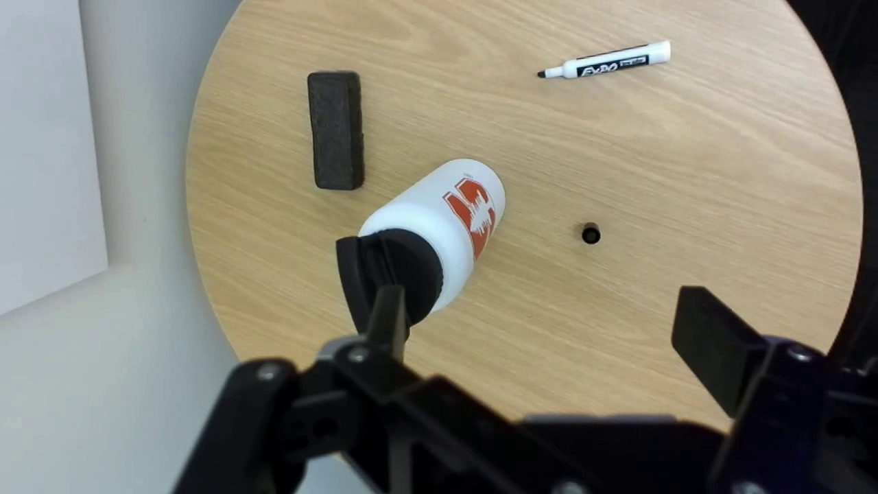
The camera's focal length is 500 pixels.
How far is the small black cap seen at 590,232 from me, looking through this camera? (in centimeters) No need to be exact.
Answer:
Close to 52 centimeters.
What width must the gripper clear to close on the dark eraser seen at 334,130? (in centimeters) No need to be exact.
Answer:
Probably around 5 centimeters.
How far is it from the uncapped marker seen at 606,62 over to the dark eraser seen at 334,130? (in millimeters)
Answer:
They're about 284 millimeters apart.
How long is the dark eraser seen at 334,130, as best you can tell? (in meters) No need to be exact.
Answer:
My estimate is 0.13 meters.
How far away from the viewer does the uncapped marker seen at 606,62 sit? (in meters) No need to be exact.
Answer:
Approximately 0.46 meters.
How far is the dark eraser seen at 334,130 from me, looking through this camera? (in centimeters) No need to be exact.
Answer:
55 centimeters from the camera.
